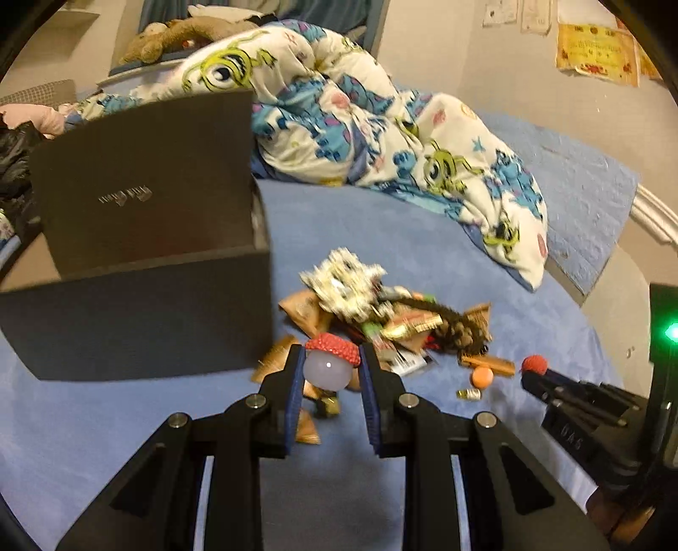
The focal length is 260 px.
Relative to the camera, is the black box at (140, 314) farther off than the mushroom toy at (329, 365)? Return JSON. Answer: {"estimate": true}
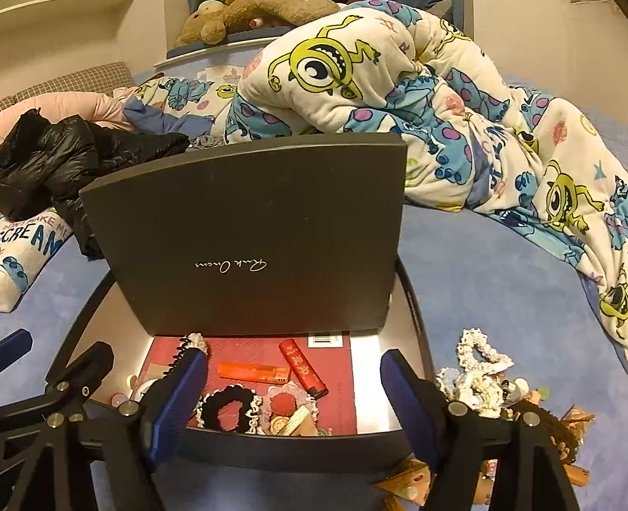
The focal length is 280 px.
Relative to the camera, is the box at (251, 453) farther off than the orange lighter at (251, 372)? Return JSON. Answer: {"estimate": false}
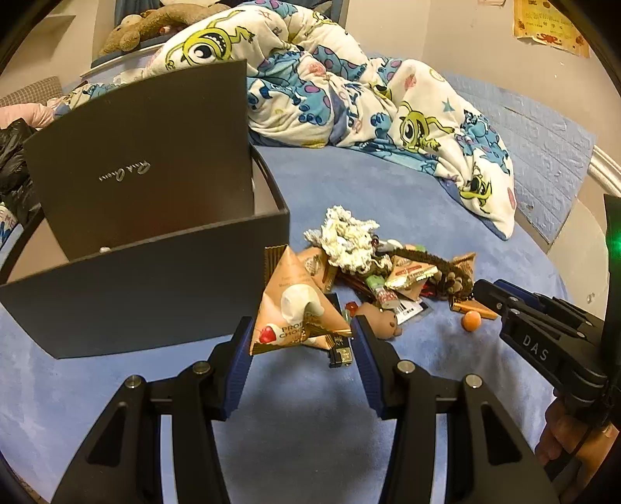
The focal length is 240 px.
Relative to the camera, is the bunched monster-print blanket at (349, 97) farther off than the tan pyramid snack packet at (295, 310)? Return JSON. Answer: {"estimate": true}
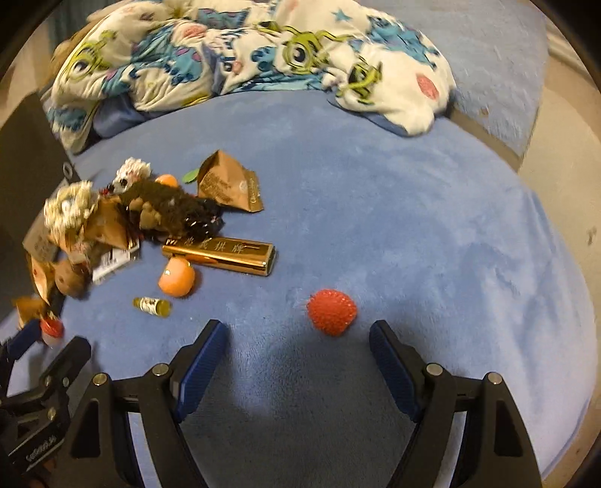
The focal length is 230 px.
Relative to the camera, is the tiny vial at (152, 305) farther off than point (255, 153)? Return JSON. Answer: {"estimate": false}
